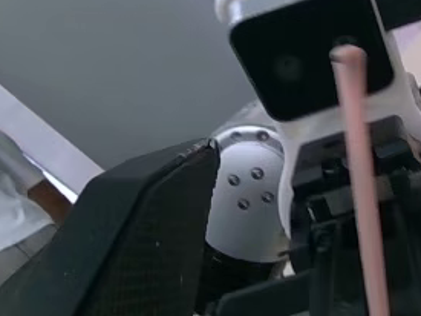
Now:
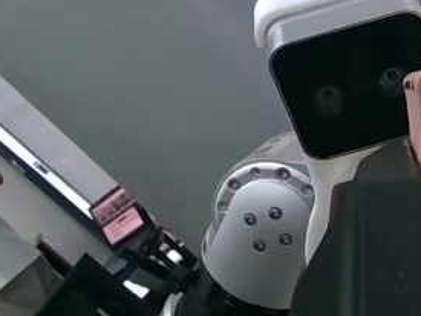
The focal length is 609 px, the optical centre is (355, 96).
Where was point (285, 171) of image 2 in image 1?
[264, 133]
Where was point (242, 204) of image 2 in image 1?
[226, 167]
